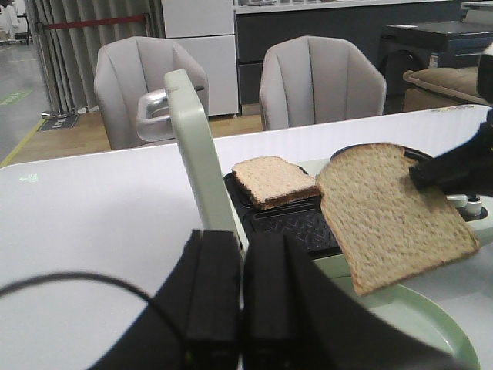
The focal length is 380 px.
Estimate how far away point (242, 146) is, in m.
0.89
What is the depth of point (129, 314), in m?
0.44
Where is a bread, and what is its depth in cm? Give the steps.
Position in the image: (396, 231)
Edges: (366, 145), (418, 273)
Size in pixels = √((418 - 366)² + (273 - 145)²) = 138 px
Real size ≈ 13.2 cm
Distance = focal length × real size / size in pixels = 380 × 13.2 / 138 = 36.3 cm
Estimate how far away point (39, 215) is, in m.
0.65
